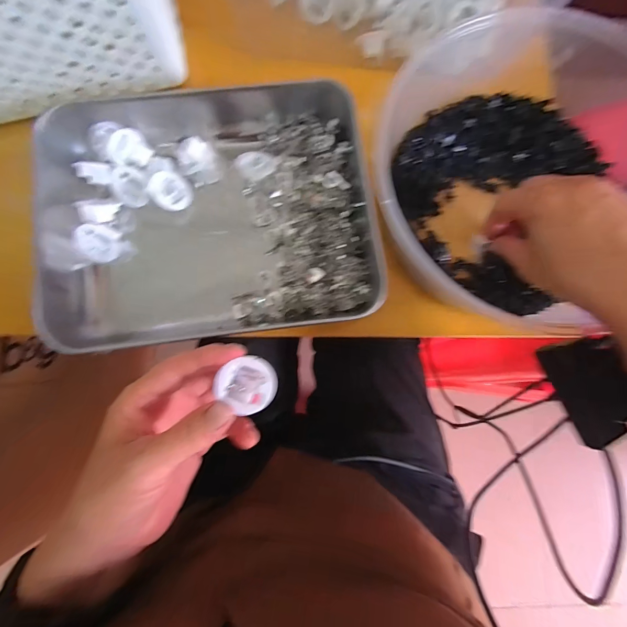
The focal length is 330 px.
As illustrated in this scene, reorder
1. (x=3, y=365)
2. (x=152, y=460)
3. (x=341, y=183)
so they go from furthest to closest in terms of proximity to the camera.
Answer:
(x=3, y=365) > (x=341, y=183) > (x=152, y=460)

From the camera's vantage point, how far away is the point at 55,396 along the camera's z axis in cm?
45.5

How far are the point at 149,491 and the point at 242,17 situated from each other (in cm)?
39.7

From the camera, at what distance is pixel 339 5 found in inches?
12.41

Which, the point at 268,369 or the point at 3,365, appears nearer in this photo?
the point at 268,369

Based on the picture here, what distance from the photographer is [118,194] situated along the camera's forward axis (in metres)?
0.284

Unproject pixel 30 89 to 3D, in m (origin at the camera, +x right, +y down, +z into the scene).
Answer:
(-0.226, -0.178, 0.265)

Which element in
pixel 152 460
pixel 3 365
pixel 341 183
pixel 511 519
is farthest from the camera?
pixel 511 519

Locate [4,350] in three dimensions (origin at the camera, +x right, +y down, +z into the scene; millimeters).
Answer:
(-345, 41, 370)

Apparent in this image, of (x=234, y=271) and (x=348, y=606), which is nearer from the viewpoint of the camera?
(x=348, y=606)

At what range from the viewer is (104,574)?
0.187 meters

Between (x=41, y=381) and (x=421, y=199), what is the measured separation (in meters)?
0.507

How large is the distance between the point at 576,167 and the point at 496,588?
632 millimetres

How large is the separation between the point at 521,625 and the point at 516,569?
7.1 cm

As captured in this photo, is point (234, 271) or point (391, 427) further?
point (391, 427)

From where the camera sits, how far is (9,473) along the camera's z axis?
41.0cm

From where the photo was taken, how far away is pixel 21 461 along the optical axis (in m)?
0.420

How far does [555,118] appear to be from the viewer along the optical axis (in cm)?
29.7

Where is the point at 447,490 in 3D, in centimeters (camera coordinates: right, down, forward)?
(14.6, 19.3, 36.2)

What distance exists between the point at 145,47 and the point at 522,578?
827mm

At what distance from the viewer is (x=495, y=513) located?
0.586 meters

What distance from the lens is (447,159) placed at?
29.9cm

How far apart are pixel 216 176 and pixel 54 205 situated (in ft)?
0.424
